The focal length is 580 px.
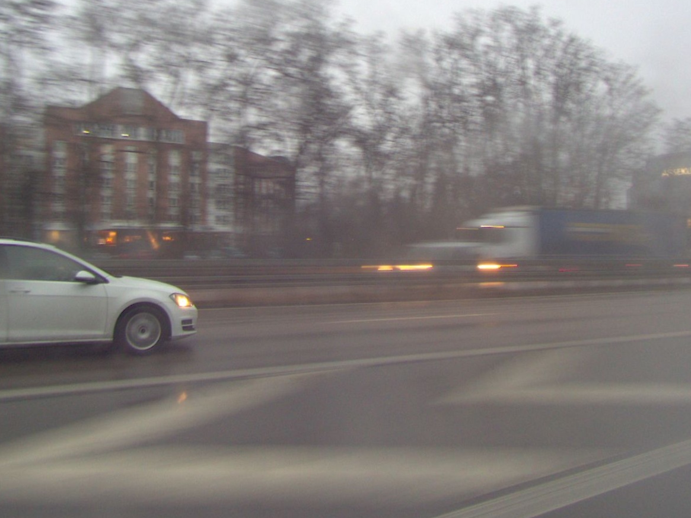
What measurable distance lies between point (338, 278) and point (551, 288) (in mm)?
8744

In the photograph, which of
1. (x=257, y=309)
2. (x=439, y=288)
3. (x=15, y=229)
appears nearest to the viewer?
(x=257, y=309)

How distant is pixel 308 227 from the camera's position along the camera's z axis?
139 ft

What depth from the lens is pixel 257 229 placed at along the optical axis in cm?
3568

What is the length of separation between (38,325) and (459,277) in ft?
46.5

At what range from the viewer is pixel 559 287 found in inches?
817

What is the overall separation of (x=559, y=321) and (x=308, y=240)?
3405cm

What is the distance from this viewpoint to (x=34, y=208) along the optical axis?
33703 mm

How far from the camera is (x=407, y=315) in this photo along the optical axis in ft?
40.7

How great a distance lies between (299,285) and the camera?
15.8 metres

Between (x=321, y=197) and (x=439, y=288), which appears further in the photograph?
(x=321, y=197)

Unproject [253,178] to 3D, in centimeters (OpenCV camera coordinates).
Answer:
(-636, -533, 3960)

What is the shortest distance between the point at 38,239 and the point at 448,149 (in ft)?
91.1

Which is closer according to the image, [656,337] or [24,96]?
[656,337]

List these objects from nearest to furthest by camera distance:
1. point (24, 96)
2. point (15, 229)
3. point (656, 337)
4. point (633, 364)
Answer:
point (633, 364), point (656, 337), point (24, 96), point (15, 229)

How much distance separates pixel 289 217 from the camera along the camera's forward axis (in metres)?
42.5

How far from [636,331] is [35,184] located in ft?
110

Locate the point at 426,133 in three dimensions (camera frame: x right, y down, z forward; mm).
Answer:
(6440, -9736, 47020)

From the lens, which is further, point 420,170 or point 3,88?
point 420,170

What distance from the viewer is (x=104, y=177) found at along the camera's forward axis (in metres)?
32.2

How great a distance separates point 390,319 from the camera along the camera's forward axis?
11.8 meters

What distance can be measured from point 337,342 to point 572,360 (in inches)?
126

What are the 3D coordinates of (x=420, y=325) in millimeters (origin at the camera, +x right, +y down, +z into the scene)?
(1365, 1180, 11071)
